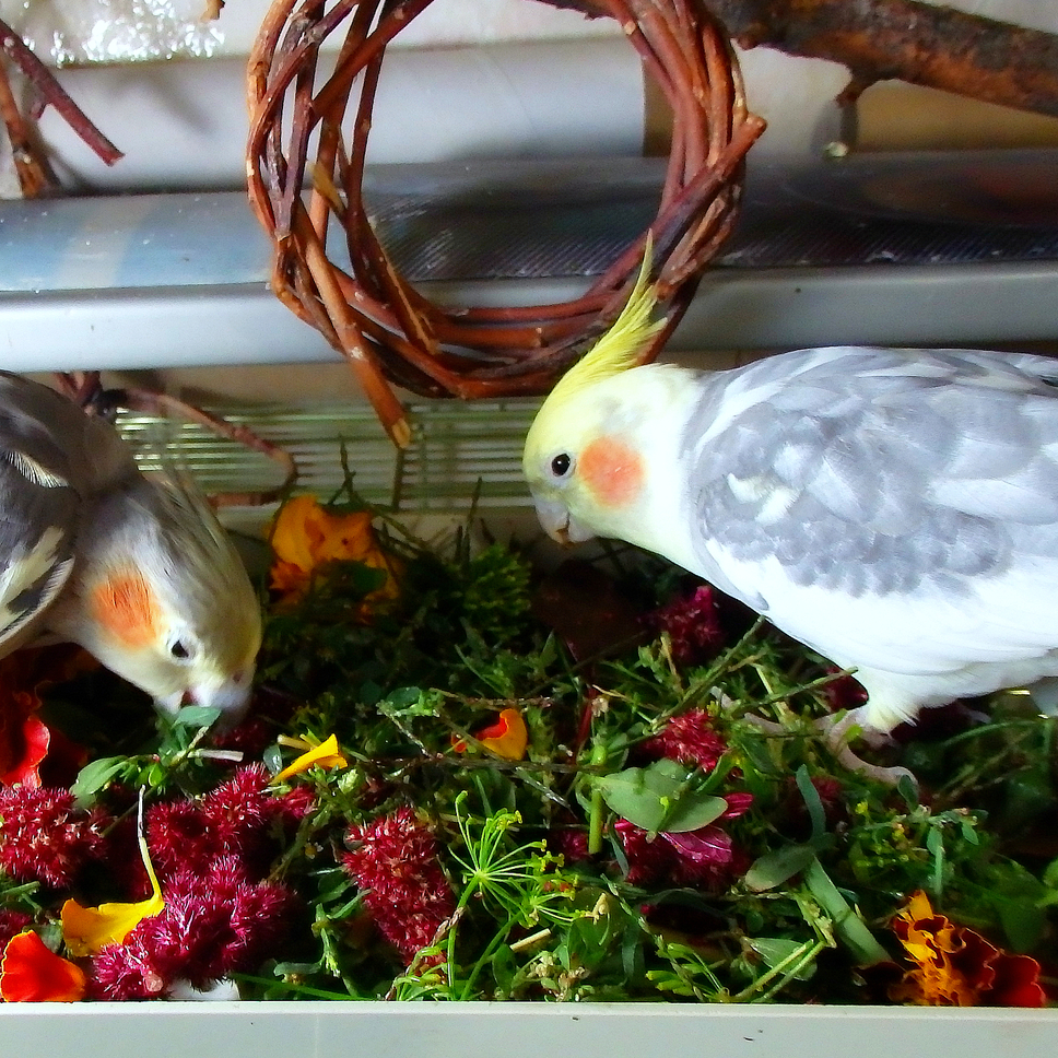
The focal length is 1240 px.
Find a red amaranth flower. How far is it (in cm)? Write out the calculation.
Position in the image: (207, 891)
Edge pixels: (138, 997), (268, 774)
Size in pixels = sqrt((268 - 138)^2 + (997 - 774)^2) = 258 px
Actual size: about 5.5 cm
Distance = focal length * actual size / size in pixels = 1240 * 5.5 / 258 = 26.4 cm
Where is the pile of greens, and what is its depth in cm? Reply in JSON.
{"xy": [492, 824], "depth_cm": 26.9}
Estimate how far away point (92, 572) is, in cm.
31.2
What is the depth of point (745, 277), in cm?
33.2
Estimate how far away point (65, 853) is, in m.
0.278
